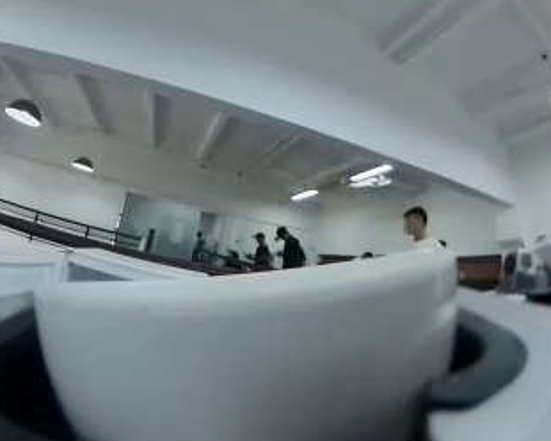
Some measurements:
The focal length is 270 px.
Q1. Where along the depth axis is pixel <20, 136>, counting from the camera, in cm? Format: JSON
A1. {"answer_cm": 468.5}

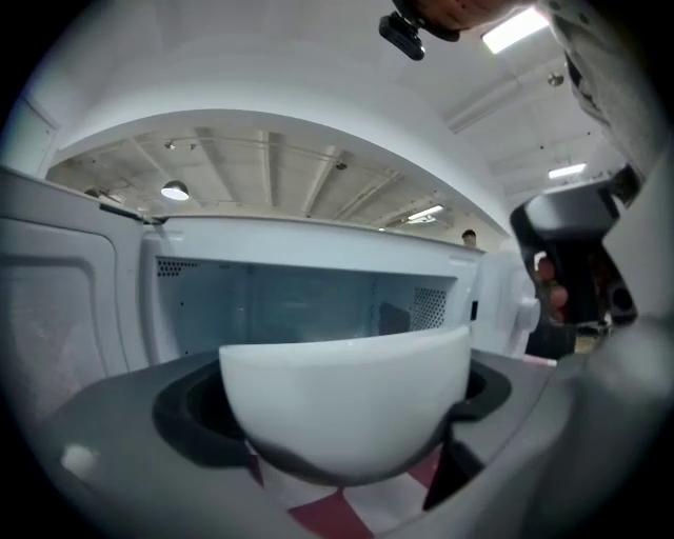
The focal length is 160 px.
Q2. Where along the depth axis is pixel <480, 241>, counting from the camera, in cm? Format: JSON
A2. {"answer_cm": 396.3}

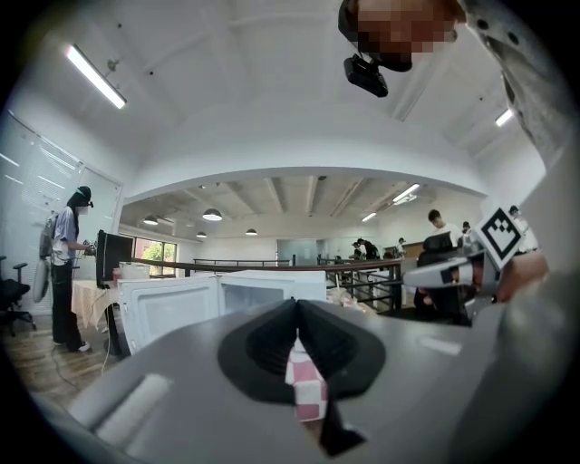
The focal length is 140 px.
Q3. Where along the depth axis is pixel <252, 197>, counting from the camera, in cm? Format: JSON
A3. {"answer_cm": 565.5}

